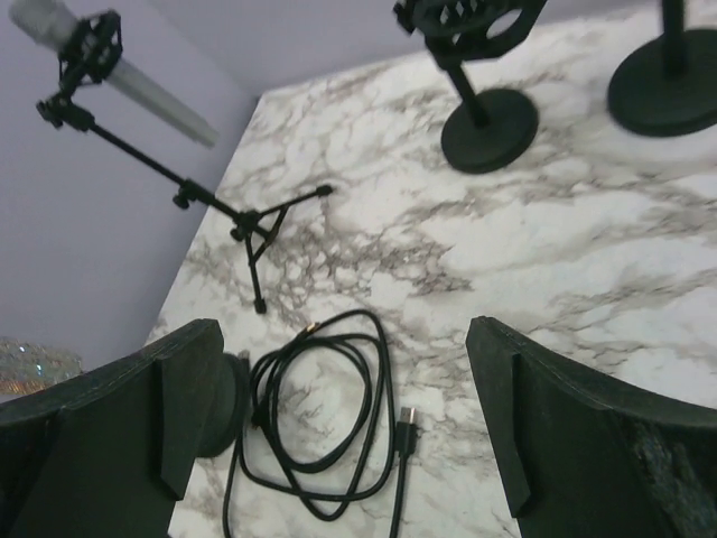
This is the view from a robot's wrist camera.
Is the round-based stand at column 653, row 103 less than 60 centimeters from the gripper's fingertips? yes
